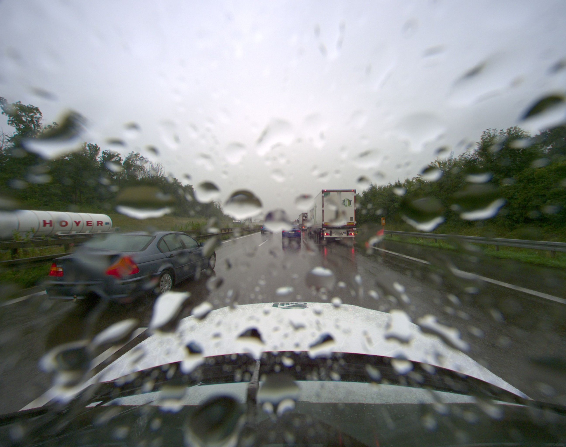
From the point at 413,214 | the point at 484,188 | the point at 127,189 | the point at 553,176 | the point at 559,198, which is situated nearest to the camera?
the point at 559,198

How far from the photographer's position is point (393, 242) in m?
18.0

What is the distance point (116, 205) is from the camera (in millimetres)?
63551

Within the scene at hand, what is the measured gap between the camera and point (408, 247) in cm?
1663

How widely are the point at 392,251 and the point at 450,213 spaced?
1048 centimetres

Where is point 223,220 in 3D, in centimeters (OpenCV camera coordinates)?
(-1234, -28, 4080)

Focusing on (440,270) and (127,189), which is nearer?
(440,270)

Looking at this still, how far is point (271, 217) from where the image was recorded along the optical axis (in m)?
42.5

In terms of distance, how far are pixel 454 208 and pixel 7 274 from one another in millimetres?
23401

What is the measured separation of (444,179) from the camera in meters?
18.5

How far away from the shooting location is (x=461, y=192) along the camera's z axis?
1605 centimetres

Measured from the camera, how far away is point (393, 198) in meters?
27.5

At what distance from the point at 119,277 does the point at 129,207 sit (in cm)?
7833

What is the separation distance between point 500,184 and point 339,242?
2748cm

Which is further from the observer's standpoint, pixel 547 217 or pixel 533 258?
pixel 547 217

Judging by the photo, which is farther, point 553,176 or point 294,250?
point 294,250

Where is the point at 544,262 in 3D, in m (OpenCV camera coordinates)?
(8.87, 1.38, 7.29)

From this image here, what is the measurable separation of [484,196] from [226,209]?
36581mm

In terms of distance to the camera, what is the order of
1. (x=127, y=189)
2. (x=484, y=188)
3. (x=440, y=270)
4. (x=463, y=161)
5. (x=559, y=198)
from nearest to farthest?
(x=440, y=270) < (x=559, y=198) < (x=484, y=188) < (x=463, y=161) < (x=127, y=189)

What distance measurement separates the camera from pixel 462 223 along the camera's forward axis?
16.2 meters

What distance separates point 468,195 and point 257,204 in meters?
32.7

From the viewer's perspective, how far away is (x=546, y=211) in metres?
10.7

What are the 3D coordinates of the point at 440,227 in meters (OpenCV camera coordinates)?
(13.27, 0.44, 18.37)
